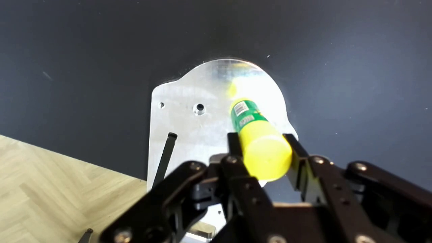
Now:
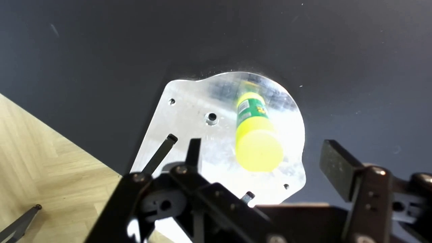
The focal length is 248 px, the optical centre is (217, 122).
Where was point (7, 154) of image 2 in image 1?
[48, 192]
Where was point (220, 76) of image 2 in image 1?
[194, 70]
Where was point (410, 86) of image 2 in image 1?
[365, 25]
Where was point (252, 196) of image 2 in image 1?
hidden
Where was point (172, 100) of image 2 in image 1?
[162, 104]
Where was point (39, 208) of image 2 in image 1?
[91, 231]
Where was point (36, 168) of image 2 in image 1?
[76, 198]
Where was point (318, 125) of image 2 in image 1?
[294, 85]
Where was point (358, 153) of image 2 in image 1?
[338, 99]
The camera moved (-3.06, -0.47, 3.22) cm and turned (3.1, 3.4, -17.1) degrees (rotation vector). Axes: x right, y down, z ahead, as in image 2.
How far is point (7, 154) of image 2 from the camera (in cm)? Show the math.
In image 1: (48, 192)
Lens distortion: small
With the camera's turn undone = (48, 192) rotated by (-3.1, -3.4, 17.1) degrees = (7, 152)
Shift in y = 152 - 154 = -2 px, too small to triangulate
Depth ≈ 122.8 cm
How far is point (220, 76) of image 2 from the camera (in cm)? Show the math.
In image 1: (194, 70)
Lens distortion: small
With the camera's turn undone = (194, 70) rotated by (-3.1, -3.4, 17.1) degrees = (194, 77)
Shift in x = 194 - 220 = -26 px
Pixels from centre = 194 - 217 = -23 px
Depth = (focal length × move right - pixels from centre × move ahead) / shift = (248 × (-3.06) - (-23) × 3.22) / (-26) = (-758.88 - (-74.06)) / (-26) = -684.82 / (-26) = 26.3 cm
